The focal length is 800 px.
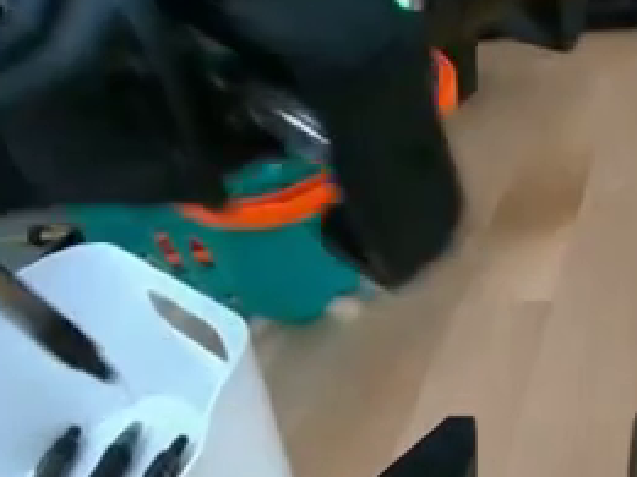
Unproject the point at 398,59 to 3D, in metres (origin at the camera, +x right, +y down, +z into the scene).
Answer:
(0.016, -0.034, 0.157)

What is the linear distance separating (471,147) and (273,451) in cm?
29.8

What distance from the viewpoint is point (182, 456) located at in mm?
347

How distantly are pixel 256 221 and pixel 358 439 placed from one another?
0.331 ft

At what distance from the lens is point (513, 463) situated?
11.50 inches

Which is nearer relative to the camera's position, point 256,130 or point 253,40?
point 253,40

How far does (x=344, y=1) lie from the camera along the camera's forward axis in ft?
0.540

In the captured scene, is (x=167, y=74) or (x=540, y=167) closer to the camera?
(x=167, y=74)

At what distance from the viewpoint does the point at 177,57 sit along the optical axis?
0.196 m

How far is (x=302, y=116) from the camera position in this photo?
7.28 inches

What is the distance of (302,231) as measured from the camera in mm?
374

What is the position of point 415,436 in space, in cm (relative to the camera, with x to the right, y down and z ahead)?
(4.0, 8.2, 32.2)

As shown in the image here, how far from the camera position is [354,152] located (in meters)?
0.163

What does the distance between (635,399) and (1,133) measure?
236mm

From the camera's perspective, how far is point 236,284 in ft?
1.322

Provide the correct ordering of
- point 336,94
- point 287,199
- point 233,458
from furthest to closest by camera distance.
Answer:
point 287,199, point 233,458, point 336,94

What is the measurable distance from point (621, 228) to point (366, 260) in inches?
10.37

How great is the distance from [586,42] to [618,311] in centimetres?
35.3

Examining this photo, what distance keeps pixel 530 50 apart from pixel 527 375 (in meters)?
0.391

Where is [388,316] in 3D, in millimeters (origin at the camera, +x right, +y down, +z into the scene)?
(35, 39, 398)

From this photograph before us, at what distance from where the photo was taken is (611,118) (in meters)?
0.508

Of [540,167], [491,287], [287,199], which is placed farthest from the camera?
[540,167]

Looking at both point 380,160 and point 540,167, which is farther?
point 540,167
